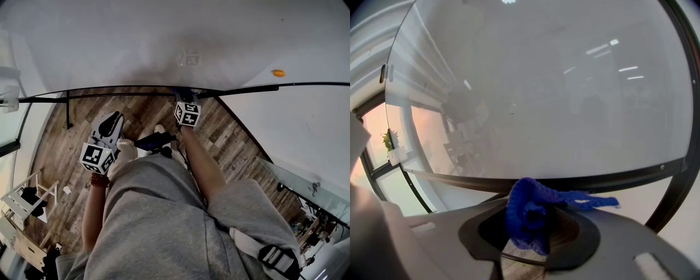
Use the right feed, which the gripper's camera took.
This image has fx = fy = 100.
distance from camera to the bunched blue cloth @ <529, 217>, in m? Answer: 0.078 metres.
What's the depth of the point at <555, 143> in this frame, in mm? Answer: It's 78 millimetres away.
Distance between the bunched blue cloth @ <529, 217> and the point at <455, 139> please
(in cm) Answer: The distance is about 12.6 centimetres.
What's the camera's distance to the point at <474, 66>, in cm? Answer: 8.0 centimetres, roughly.
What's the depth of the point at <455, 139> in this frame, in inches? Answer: 4.4 inches, roughly.
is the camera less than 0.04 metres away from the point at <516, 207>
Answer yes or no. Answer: No.
